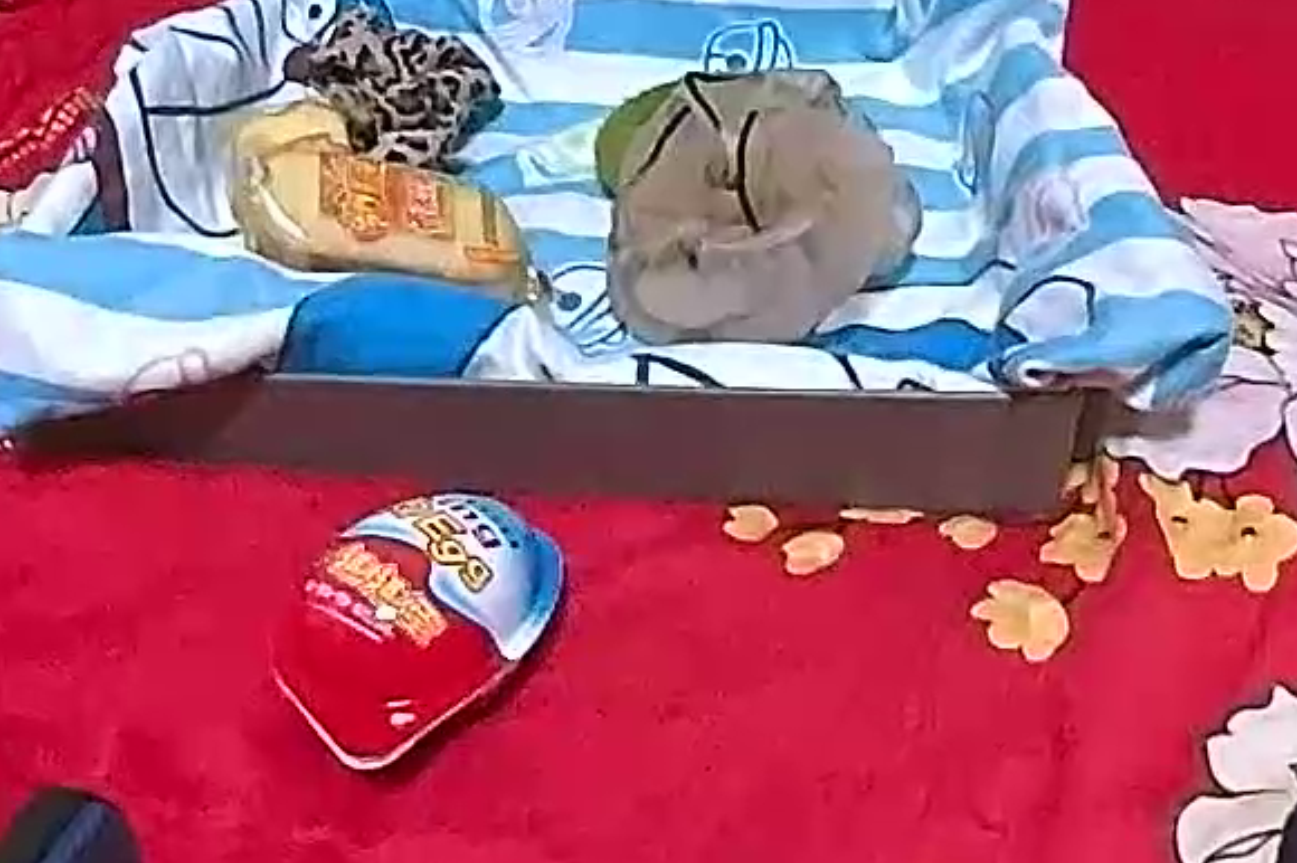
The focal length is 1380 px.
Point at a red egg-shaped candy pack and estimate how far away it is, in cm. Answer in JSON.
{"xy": [414, 611], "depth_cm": 27.8}
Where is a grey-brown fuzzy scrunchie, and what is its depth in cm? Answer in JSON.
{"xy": [756, 209], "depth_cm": 37.8}
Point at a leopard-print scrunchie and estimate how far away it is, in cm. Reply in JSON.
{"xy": [403, 74], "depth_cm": 47.0}
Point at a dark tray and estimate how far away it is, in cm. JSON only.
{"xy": [645, 439], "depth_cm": 33.6}
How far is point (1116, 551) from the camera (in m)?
0.308
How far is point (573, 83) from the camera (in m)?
0.509
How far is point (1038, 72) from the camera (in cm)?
40.1
